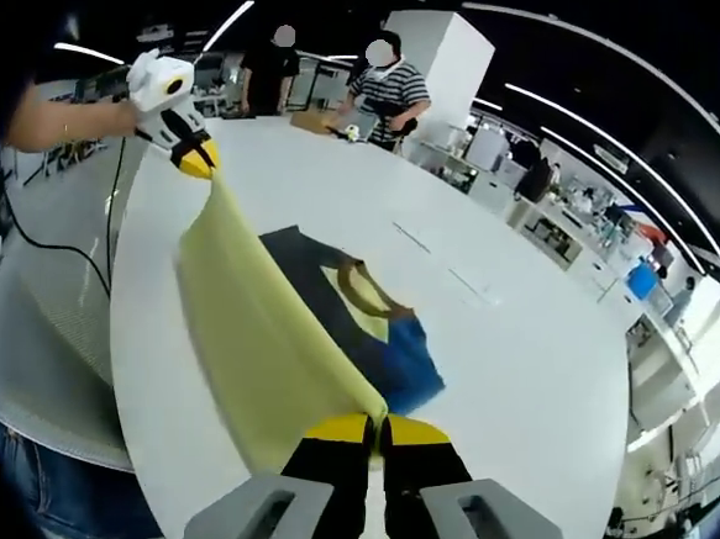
Operator: What's the z-distance of pixel <369, 333> from the camera? Tell me briefly.
Robot: Maybe 31.5 centimeters.
Operator: What's farther from the viewpoint: pixel <520, 241> or pixel <217, 130>? Answer in a sentence.
Robot: Pixel <217, 130> lies farther out.
Operator: Depth order question: does pixel <447, 110> come after pixel <221, 302> going away from the camera?
Robot: Yes.
Operator: Checking: how far is pixel <429, 194> from my camera right now? Answer in a sentence.
Robot: It's 87.1 centimeters away.
Operator: distance camera pixel <404, 172>
Answer in a sentence.
Robot: It's roughly 102.5 centimeters from the lens.
Operator: Checking: how far is pixel <520, 241> from pixel <369, 333>? Tell me briefly.
Robot: Roughly 77.7 centimeters in a straight line.
Operator: distance between pixel <404, 172> and pixel <221, 302>? Tell me briefly.
Robot: 97.0 centimeters
